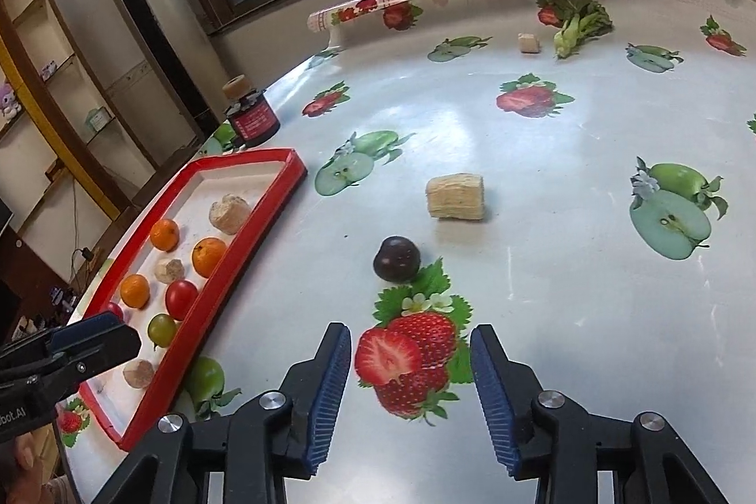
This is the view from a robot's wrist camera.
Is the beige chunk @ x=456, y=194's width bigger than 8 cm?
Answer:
No
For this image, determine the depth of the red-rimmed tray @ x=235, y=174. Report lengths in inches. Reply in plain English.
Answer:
The z-distance from the camera to the red-rimmed tray @ x=235, y=174 is 14.6 in.
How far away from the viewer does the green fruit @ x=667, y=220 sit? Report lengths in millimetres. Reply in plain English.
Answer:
In this image, the depth of the green fruit @ x=667, y=220 is roughly 181 mm.
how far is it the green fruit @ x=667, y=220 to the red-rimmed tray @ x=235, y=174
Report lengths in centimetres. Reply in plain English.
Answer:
The distance from the green fruit @ x=667, y=220 to the red-rimmed tray @ x=235, y=174 is 41.4 cm.
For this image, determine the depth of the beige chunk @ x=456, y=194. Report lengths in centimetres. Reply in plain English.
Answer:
From the lens, the beige chunk @ x=456, y=194 is about 21.7 cm away.
